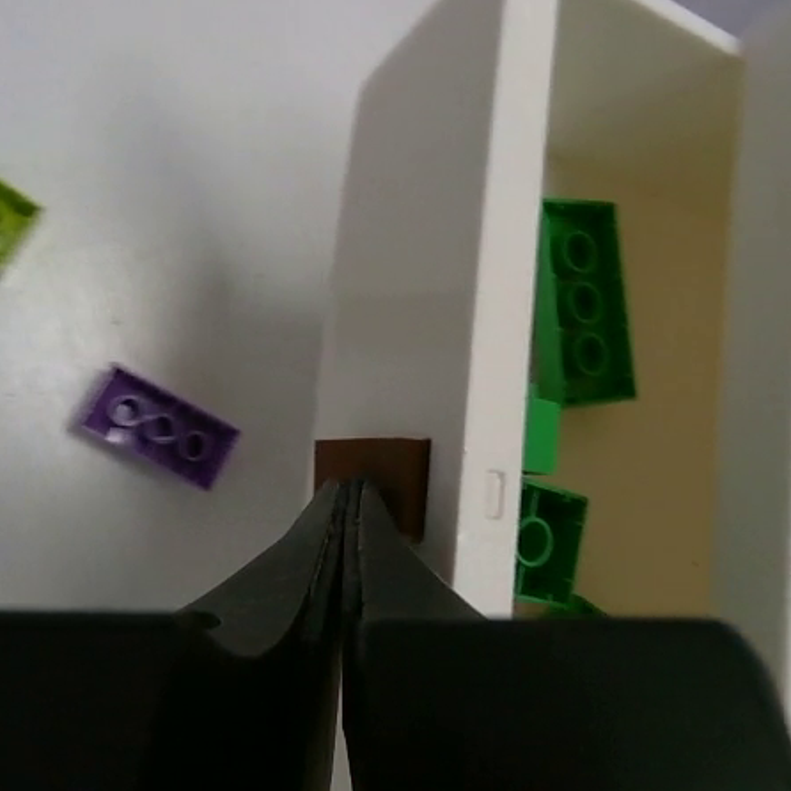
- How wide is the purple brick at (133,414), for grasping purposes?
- ~3.0 centimetres
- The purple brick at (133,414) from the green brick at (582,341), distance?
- ~19.5 centimetres
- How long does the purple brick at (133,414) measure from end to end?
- ~6.1 centimetres
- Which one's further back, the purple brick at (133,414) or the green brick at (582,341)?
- The purple brick
